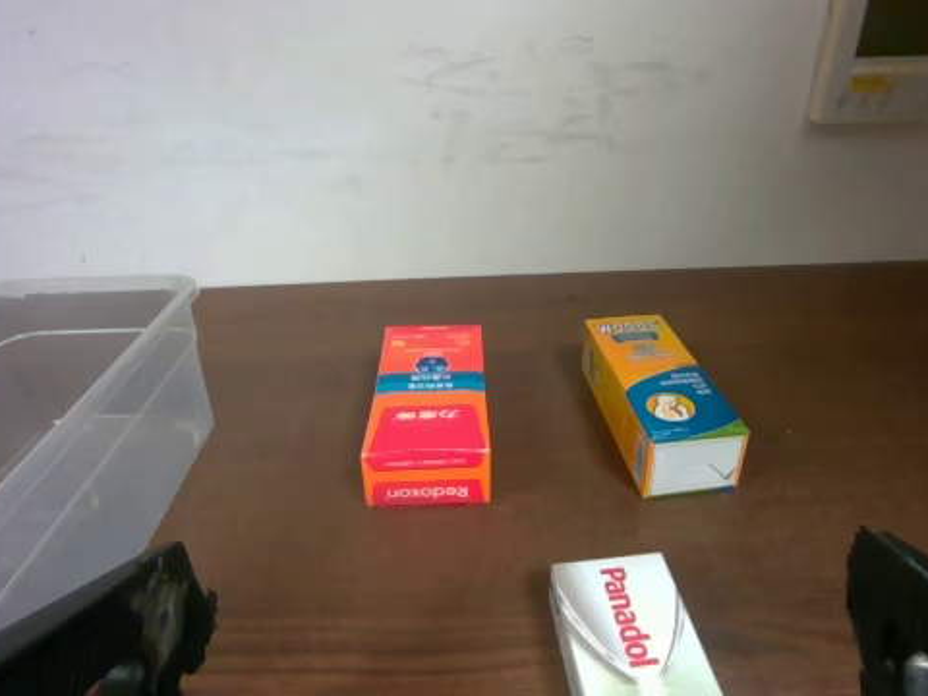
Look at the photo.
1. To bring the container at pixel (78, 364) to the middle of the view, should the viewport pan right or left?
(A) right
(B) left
B
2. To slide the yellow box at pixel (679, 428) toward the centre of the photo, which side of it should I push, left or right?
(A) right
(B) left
A
